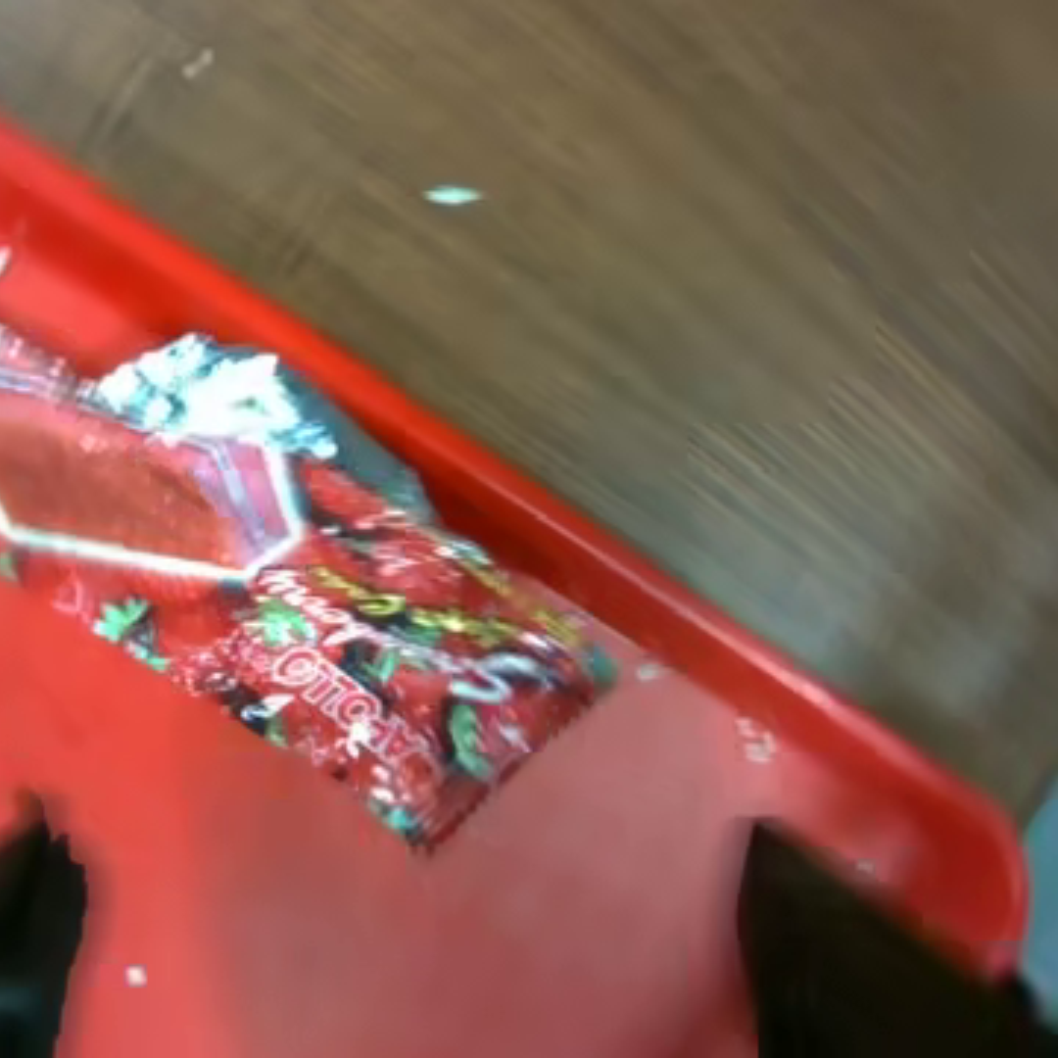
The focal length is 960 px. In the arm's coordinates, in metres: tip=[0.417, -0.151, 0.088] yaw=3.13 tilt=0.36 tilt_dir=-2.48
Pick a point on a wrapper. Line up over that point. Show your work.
Wrapper: pixel (371, 683)
Where the gripper would land: (280, 625)
Offset right in the image ≈ 0.015 m
Offset up in the image ≈ -0.011 m
Image right, in the arm's axes = (cos(yaw), sin(yaw)) = (cos(3.13), sin(3.13)) = (-1.000, 0.012)
Image up, in the arm's axes = (-sin(yaw), cos(yaw)) = (-0.012, -1.000)
Move = offset right × image right + offset up × image up = 0.015 × (-1.000, 0.012) + (-0.011) × (-0.012, -1.000) = (-0.015, 0.011) m
New position = tip + move = (0.417, -0.151) + (-0.015, 0.011) = (0.402, -0.140) m
Distance to move = √((-0.015)² + 0.011²) = 0.019 m
Already lined up (within 0.02 m)? 0.019 < 0.02, so yes
